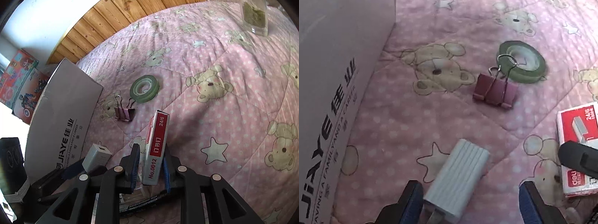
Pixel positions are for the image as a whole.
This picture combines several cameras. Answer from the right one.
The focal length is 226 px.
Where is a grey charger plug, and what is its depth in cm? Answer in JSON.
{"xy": [456, 186], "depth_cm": 11.5}
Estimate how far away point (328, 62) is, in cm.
8.3
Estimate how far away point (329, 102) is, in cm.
9.3
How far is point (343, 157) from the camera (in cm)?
13.2
